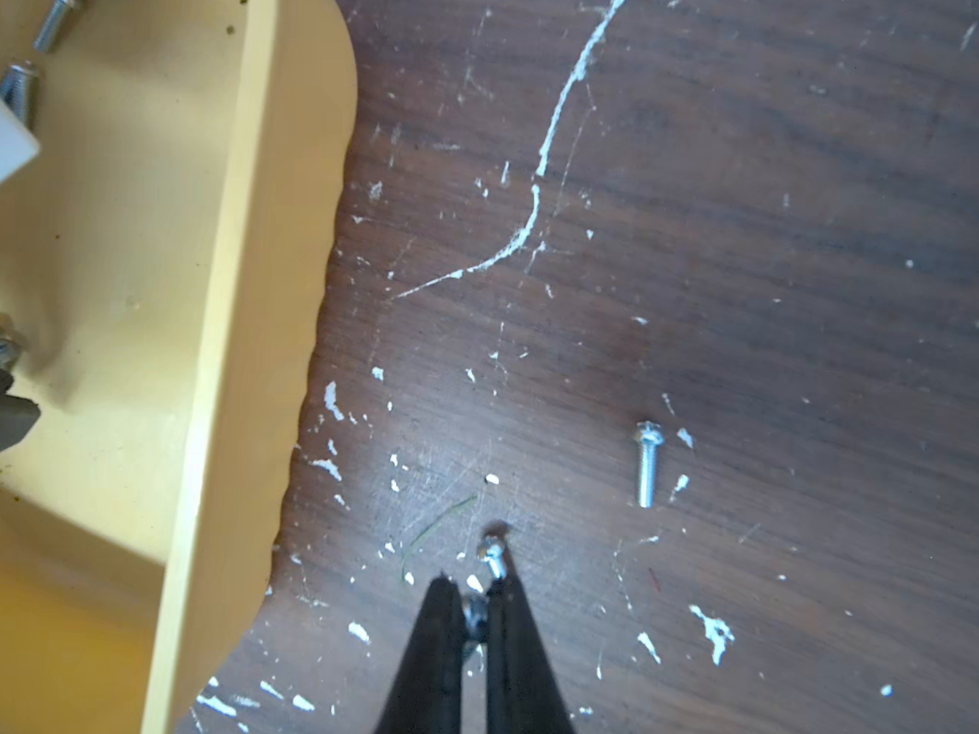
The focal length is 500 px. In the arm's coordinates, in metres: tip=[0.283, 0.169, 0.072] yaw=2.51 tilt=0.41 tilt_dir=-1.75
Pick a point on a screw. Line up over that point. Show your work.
Screw: pixel (495, 553)
Going straight down, the gripper lands at: (505, 481)
Error right in the image ≈ -0.003 m
Error up in the image ≈ -0.021 m
Image right, in the arm's axes = (cos(yaw), sin(yaw)) = (cos(2.51), sin(2.51)) = (-0.807, 0.590)
Image up, in the arm's axes = (-sin(yaw), cos(yaw)) = (-0.590, -0.807)
Move = error right * image right + error up * image up = -0.003 * (-0.807, 0.590) + (-0.021) * (-0.590, -0.807) = (0.015, 0.015) m
New position = tip + move = (0.283, 0.169) + (0.015, 0.015) = (0.298, 0.184) m
Length of the move = sqrt(0.015^2 + 0.015^2) = 0.021 m
Already lined up (within 0.02 m)? 0.021 >= 0.02, so no
